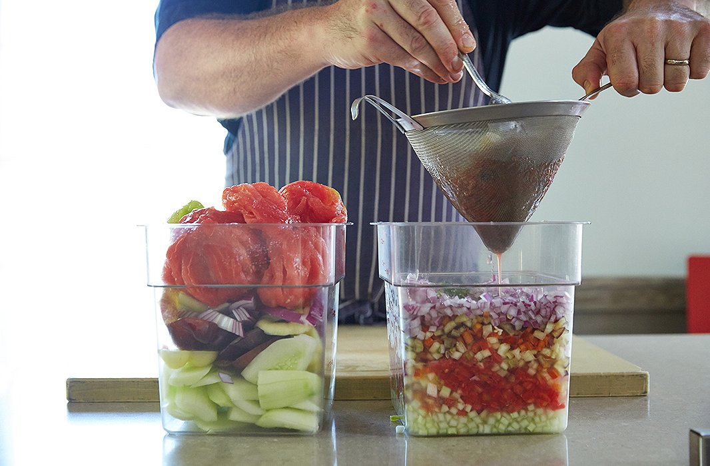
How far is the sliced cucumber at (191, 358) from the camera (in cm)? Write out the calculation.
Opposite edges: (159, 356), (216, 357)
Actual size ≈ 5.0 cm
Apparent size = √((216 − 159)² + (357 − 356)²) = 57 px
Focal length ≈ 700 px
Depth = focal length × actual size / apparent size = 700 × 5.0 / 57 = 61.4 cm
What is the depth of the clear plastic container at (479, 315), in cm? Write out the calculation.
Opposite edges: (468, 222), (468, 435)
Actual size ≈ 19.2 cm
Apparent size = 435 − 222 = 213 px
Depth = focal length × actual size / apparent size = 700 × 19.2 / 213 = 63.1 cm
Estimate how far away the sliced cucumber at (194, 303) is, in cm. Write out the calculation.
Opposite edges: (178, 292), (207, 309)
Actual size ≈ 3.0 cm
Apparent size = √((207 − 178)² + (309 − 292)²) = 34 px
Depth = focal length × actual size / apparent size = 700 × 3.0 / 34 = 61.8 cm
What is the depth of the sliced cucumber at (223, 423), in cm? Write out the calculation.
Opposite edges: (201, 430), (247, 424)
Actual size ≈ 4.3 cm
Apparent size = √((247 − 201)² + (430 − 424)²) = 46 px
Depth = focal length × actual size / apparent size = 700 × 4.3 / 46 = 65.4 cm
